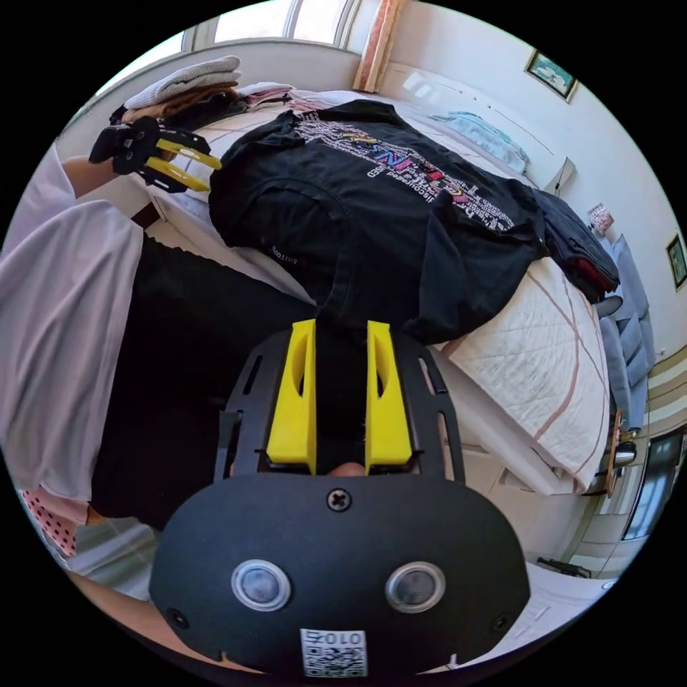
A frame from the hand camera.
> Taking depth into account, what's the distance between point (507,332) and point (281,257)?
286 mm
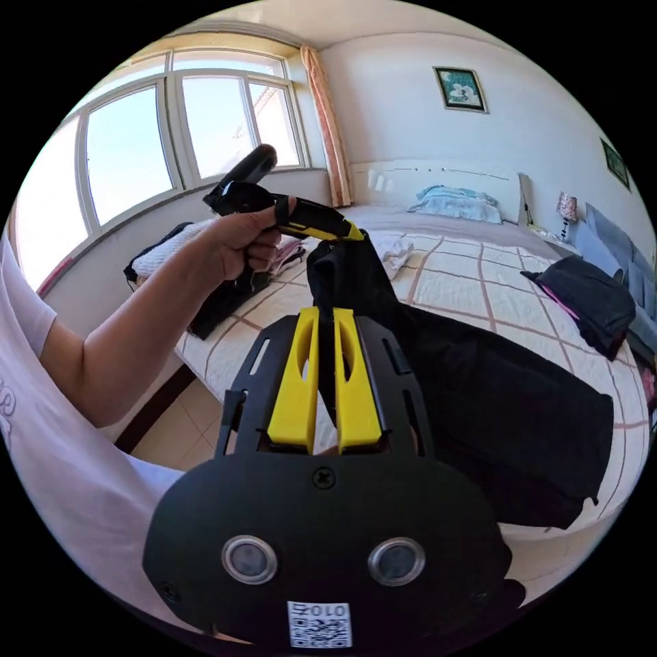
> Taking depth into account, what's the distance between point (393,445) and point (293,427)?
35 mm
